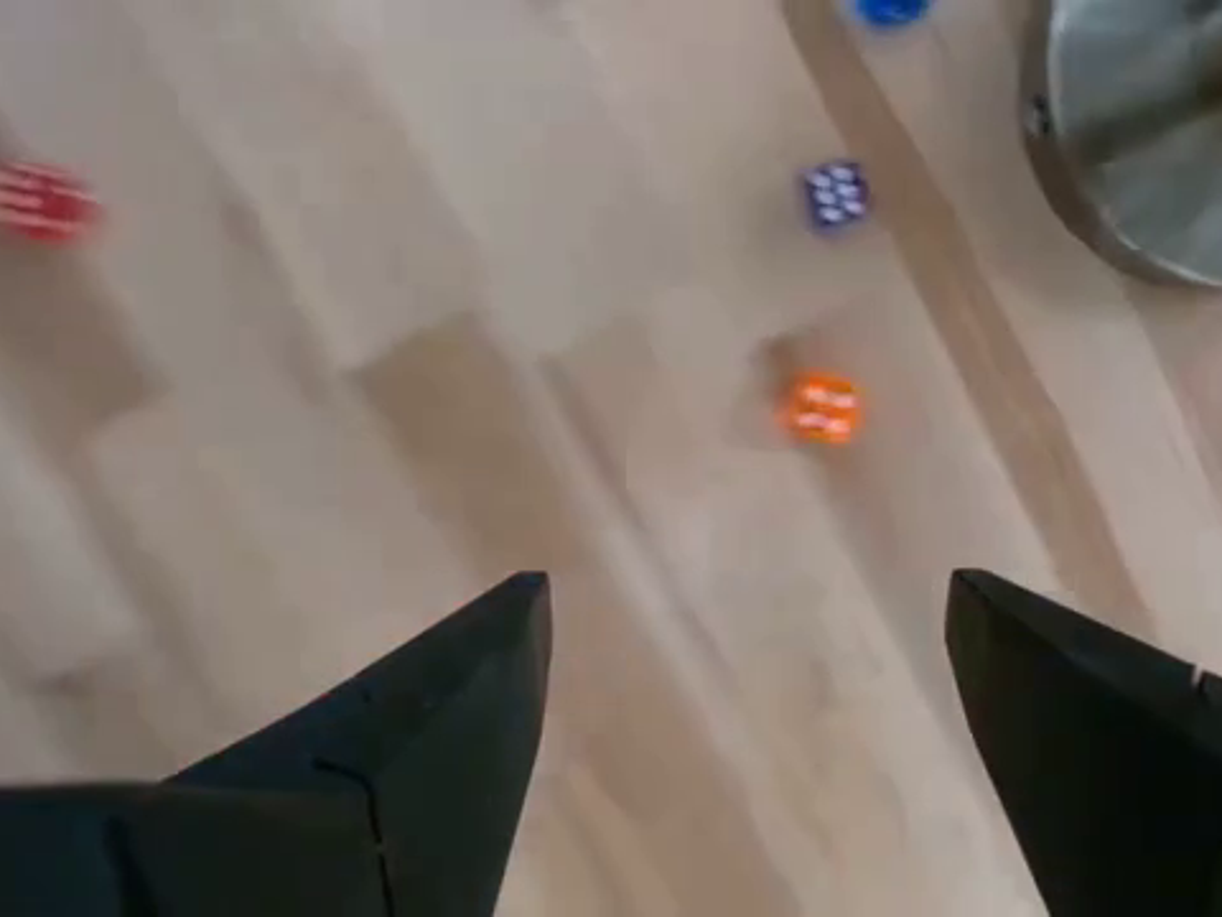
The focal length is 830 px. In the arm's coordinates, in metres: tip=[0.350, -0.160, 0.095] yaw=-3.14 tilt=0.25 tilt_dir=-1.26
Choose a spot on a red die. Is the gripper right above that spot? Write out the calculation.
Red die: pixel (36, 199)
Where the gripper would land: (757, 481)
Offset right in the picture ≈ -0.174 m
Offset up in the picture ≈ 0.068 m
Picture right, in the arm's axes = (cos(yaw), sin(yaw)) = (cos(-3.14), sin(-3.14)) = (-1.000, -0.002)
Picture up, in the arm's axes = (-sin(yaw), cos(yaw)) = (0.002, -1.000)
Move = offset right * picture right + offset up * picture up = -0.174 * (-1.000, -0.002) + 0.068 * (0.002, -1.000) = (0.174, -0.068) m
New position = tip + move = (0.350, -0.160) + (0.174, -0.068) = (0.524, -0.228) m
Distance to move = sqrt(0.174^2 + (-0.068)^2) = 0.187 m
Lined up (within 0.02 m)? 0.187 >= 0.02, so no
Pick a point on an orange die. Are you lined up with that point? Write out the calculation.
Orange die: pixel (821, 408)
Where the gripper would land: (757, 481)
Offset right in the picture ≈ 0.015 m
Offset up in the picture ≈ 0.019 m
Picture right, in the arm's axes = (cos(yaw), sin(yaw)) = (cos(-3.14), sin(-3.14)) = (-1.000, -0.002)
Picture up, in the arm's axes = (-sin(yaw), cos(yaw)) = (0.002, -1.000)
Move = offset right * picture right + offset up * picture up = 0.015 * (-1.000, -0.002) + 0.019 * (0.002, -1.000) = (-0.015, -0.019) m
New position = tip + move = (0.350, -0.160) + (-0.015, -0.019) = (0.335, -0.179) m
Distance to move = sqrt((-0.015)^2 + (-0.019)^2) = 0.024 m
Lined up (within 0.02 m)? 0.024 >= 0.02, so no
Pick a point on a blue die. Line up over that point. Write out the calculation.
Blue die: pixel (836, 192)
Where the gripper would land: (757, 481)
Offset right in the picture ≈ 0.017 m
Offset up in the picture ≈ 0.070 m
Picture right, in the arm's axes = (cos(yaw), sin(yaw)) = (cos(-3.14), sin(-3.14)) = (-1.000, -0.002)
Picture up, in the arm's axes = (-sin(yaw), cos(yaw)) = (0.002, -1.000)
Move = offset right * picture right + offset up * picture up = 0.017 * (-1.000, -0.002) + 0.070 * (0.002, -1.000) = (-0.017, -0.070) m
New position = tip + move = (0.350, -0.160) + (-0.017, -0.070) = (0.333, -0.230) m
Distance to move = sqrt((-0.017)^2 + (-0.070)^2) = 0.072 m
Lined up before the move (within 0.02 m)? 0.072 >= 0.02, so no
